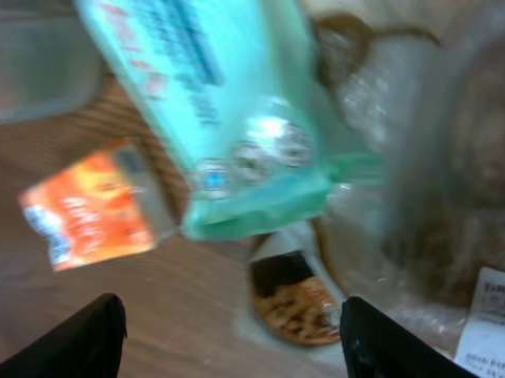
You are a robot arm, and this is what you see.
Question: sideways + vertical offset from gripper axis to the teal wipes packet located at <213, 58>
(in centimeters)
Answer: left by 0.7 centimeters / up by 6.4 centimeters

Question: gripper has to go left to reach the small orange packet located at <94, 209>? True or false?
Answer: true

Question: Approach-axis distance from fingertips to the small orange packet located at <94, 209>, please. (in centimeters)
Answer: 6.6 centimeters

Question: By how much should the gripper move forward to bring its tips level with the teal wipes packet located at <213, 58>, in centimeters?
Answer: 3.6 centimeters

